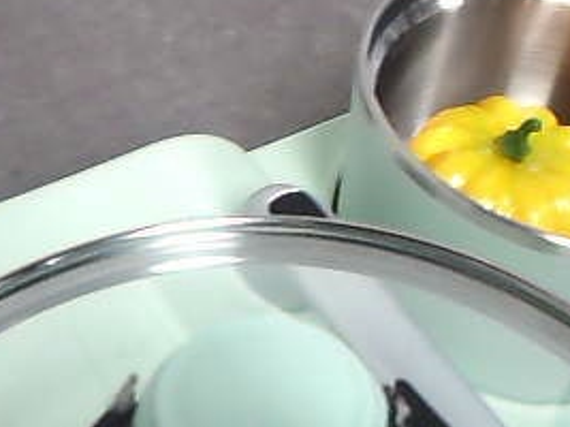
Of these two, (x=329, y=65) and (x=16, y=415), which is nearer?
(x=16, y=415)

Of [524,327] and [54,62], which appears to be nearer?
[524,327]

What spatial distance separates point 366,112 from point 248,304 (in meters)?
0.17

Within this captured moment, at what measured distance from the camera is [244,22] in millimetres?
578

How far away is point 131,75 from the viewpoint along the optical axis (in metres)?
0.54

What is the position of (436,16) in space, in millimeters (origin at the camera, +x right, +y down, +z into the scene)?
(60, -78, 381)

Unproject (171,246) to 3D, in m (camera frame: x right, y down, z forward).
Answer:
(-0.020, 0.006, 0.171)

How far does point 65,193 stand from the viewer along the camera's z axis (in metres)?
0.36

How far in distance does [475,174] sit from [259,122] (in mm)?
185

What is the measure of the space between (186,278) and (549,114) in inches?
10.36

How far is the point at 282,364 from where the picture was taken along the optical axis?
0.367ft

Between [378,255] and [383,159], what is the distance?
0.515 ft

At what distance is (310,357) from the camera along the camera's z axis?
11.3cm

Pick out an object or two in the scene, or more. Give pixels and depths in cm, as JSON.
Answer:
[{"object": "pot", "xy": [479, 272], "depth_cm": 17.2}]

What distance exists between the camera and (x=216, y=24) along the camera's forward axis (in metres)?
0.57

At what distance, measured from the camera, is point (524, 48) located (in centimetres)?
39.9

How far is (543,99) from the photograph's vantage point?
40.6cm
